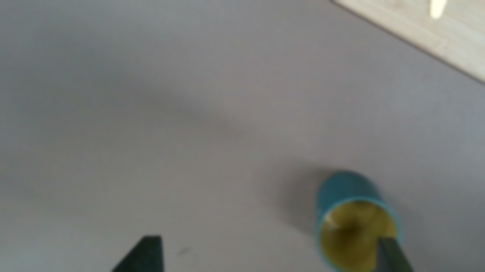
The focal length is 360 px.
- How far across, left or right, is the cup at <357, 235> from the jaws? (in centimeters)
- 8.6 cm right
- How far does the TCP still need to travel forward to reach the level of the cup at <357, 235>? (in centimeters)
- 25.4 cm
